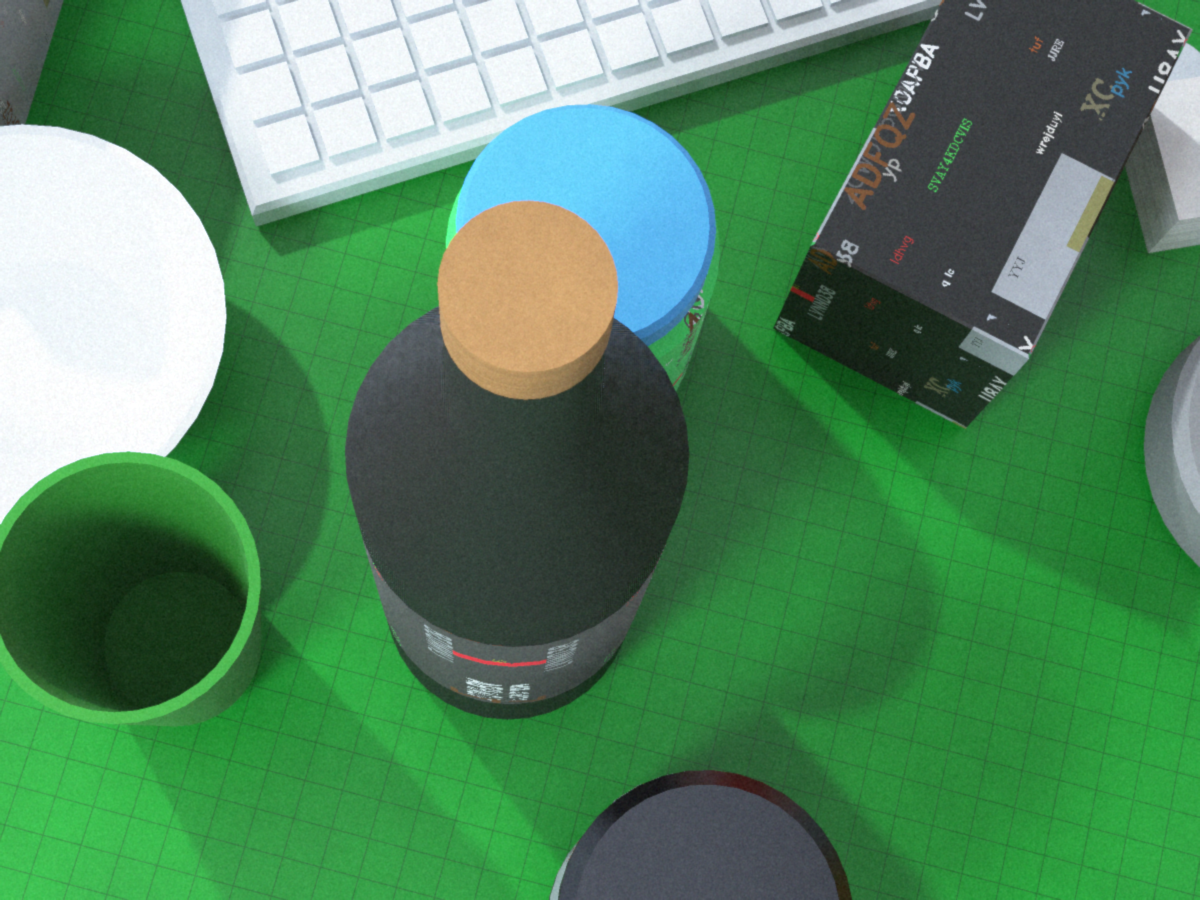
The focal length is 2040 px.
* **the cup at (129, 592) distance from lens (inches):** 24
* **straight-line distance the bottle at (516, 468) to the box at (979, 193) (inches):** 9
* **distant one of the box at (979, 193), the bottle at (516, 468):** box
* **estimated depth of pixel (230, 316) (inches):** 26
* **pixel (722, 190) distance from viewpoint (inches):** 26
* **distance camera to pixel (165, 123) (inches):** 26
